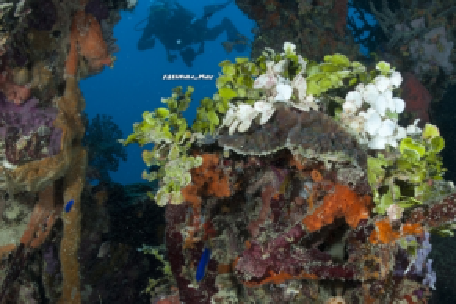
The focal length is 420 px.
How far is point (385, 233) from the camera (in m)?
2.658
